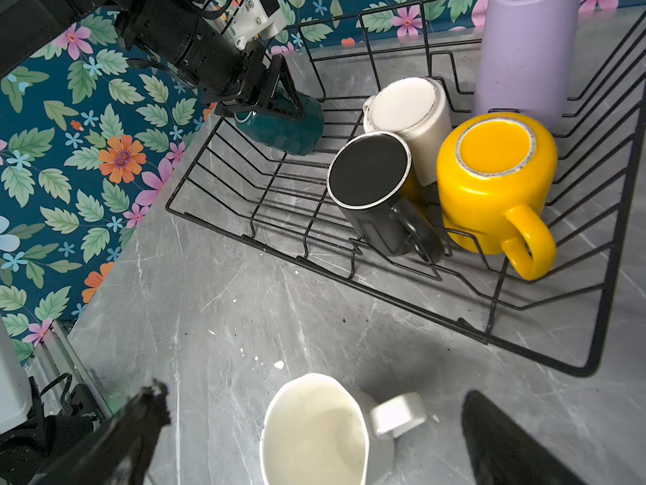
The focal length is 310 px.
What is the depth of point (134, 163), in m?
0.719
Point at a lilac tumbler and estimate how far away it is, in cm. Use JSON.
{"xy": [524, 72], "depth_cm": 27.2}
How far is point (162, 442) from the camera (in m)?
0.399
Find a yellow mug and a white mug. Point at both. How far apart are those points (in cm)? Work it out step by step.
Yellow mug: pixel (497, 157), depth ≈ 22.3 cm
White mug: pixel (327, 446), depth ≈ 29.6 cm
Offset across the image ≈ 27.2 cm
Depth offset = 29.6 - 22.3 = 7.3 cm
Distance = √(offset across the image² + depth offset²) = √(27.2² + 7.3²) = 28.2 cm
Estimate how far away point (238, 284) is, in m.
0.457
